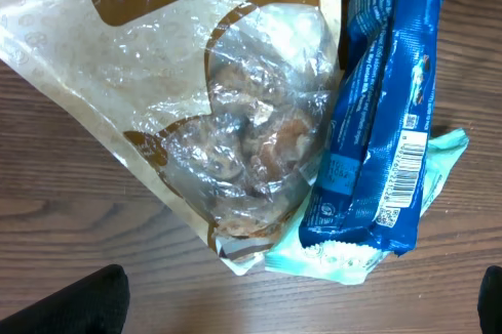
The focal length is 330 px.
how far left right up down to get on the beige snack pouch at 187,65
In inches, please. left: 1.9 and up: 1.9
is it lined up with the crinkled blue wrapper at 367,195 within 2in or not Yes
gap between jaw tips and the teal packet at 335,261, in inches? 4.8
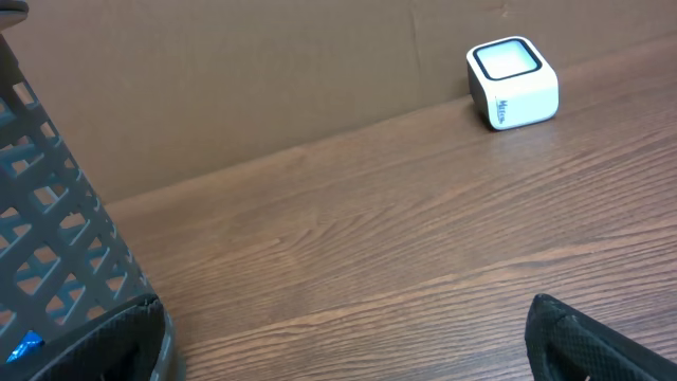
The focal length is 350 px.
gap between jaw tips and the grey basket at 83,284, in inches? 7.1
